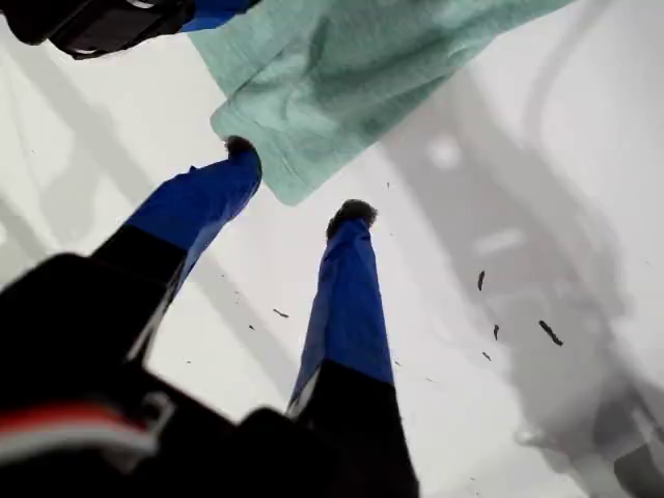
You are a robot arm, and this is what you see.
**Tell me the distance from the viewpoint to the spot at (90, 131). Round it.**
32 cm or so.

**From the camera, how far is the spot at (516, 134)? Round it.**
Depth: 20 cm.

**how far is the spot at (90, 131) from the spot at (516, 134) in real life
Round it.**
About 25 cm.

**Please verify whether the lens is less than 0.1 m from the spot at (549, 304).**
no

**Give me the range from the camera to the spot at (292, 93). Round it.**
Roughly 24 cm.

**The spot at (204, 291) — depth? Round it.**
34 cm from the camera.

